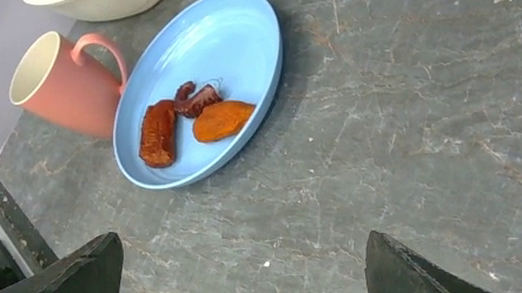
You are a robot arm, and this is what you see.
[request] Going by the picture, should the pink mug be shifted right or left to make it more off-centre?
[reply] left
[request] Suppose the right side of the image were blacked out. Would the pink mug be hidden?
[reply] no
